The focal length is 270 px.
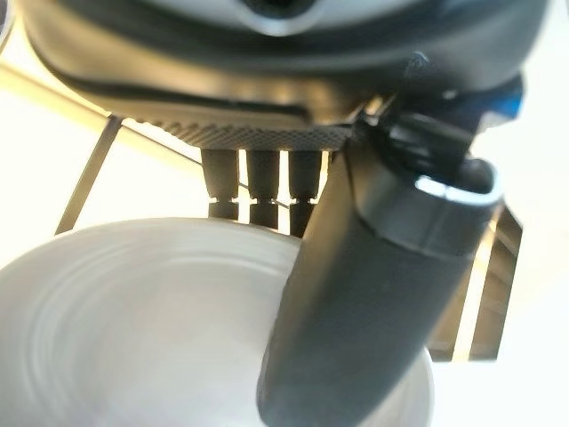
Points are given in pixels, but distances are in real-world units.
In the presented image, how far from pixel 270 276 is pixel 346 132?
63mm

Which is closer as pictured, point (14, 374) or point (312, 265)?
point (312, 265)

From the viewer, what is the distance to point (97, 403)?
119 mm

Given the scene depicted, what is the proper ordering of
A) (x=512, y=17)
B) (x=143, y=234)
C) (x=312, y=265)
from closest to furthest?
1. (x=512, y=17)
2. (x=312, y=265)
3. (x=143, y=234)

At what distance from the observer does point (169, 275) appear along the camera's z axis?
0.111m

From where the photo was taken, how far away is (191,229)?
0.326 feet

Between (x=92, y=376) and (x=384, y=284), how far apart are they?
132 millimetres

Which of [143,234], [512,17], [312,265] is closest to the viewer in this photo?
[512,17]

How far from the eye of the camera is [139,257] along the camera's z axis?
105 millimetres

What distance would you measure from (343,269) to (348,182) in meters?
0.019

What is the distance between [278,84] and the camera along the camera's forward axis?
0.051m

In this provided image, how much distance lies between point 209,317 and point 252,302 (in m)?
0.020

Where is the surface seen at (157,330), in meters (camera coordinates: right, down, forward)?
(-0.061, 0.045, 0.118)

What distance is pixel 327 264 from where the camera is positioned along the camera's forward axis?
0.064 meters

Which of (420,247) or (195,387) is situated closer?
(420,247)

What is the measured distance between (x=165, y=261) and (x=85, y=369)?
0.202ft

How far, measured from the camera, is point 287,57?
0.047 meters

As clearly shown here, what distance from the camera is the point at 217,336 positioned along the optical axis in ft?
0.391

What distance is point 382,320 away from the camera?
0.065 metres

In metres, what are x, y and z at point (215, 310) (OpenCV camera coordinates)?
(-0.035, 0.036, 0.116)

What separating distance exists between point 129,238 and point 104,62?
70mm

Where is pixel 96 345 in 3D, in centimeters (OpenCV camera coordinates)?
(-8.6, 5.1, 11.7)
